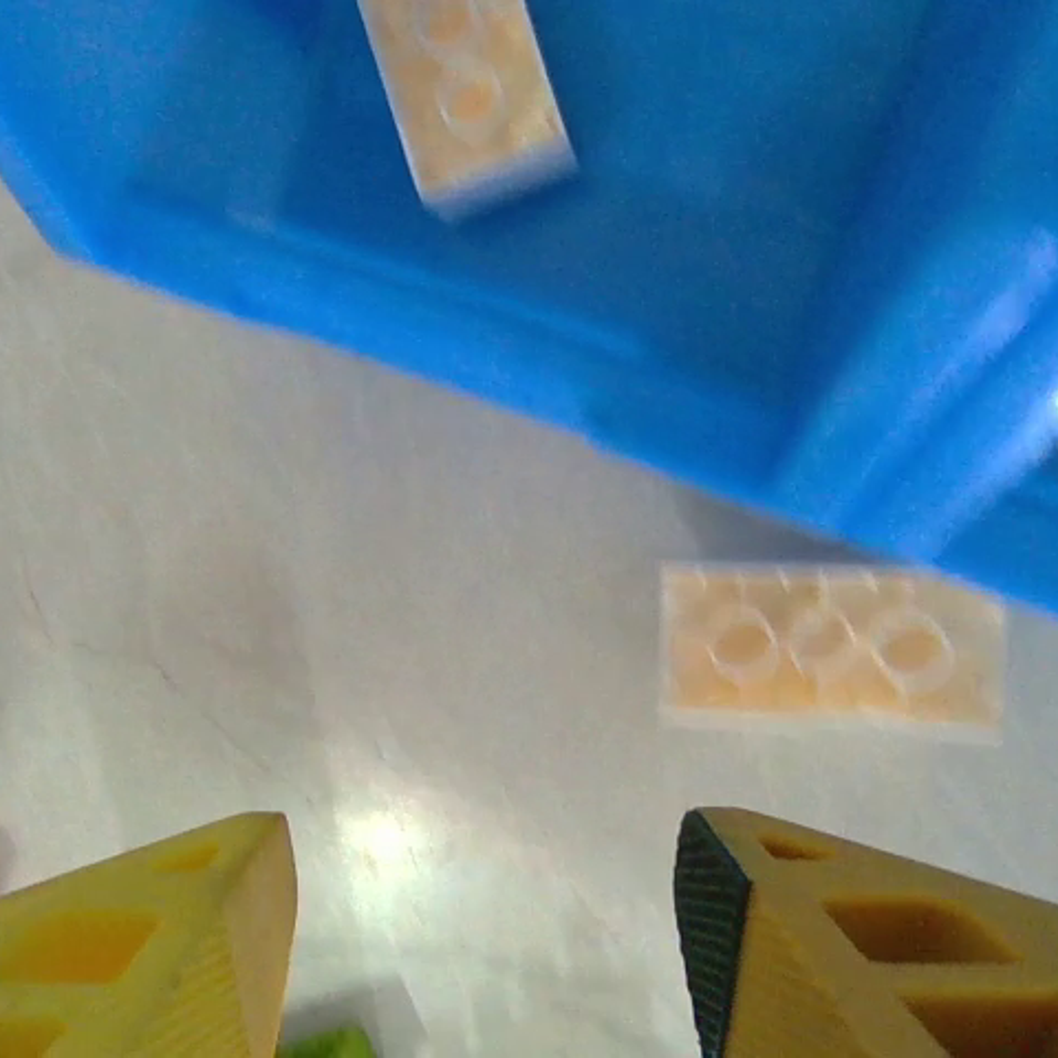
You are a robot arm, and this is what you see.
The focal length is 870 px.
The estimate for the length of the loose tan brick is 6.3 cm.
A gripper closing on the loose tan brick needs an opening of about 3.1 cm.
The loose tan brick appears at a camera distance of 17.2 cm.
